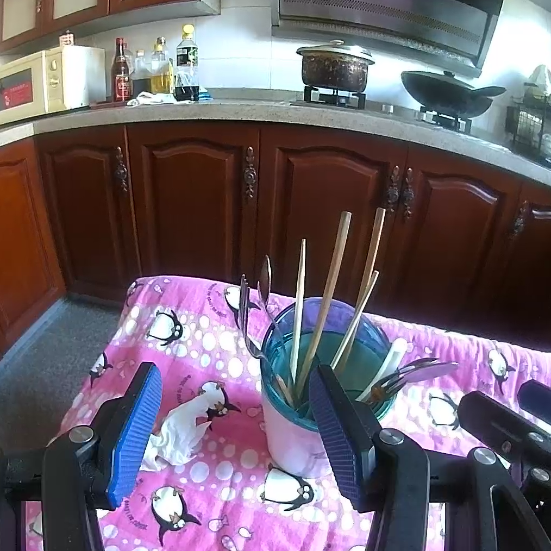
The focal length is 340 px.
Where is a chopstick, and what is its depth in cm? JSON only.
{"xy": [345, 215], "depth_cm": 28.1}
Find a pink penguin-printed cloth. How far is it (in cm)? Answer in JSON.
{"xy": [227, 541], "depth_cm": 23.1}
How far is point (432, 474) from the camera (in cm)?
6.6
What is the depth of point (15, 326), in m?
1.021
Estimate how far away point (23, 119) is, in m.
1.056
